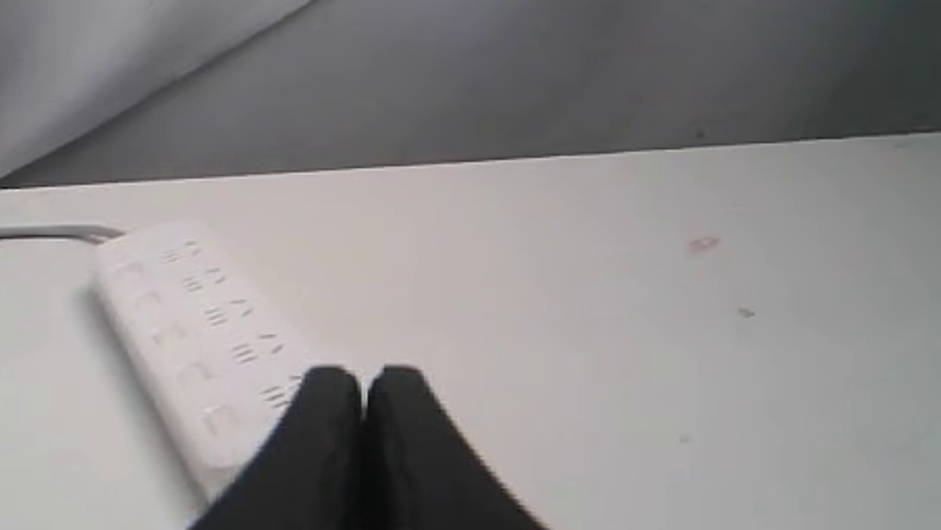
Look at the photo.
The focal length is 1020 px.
Query: Give me the fingertip distance to the power strip. Use a full sentence.
Result: Right now, the power strip is 0.364m from the gripper tips.
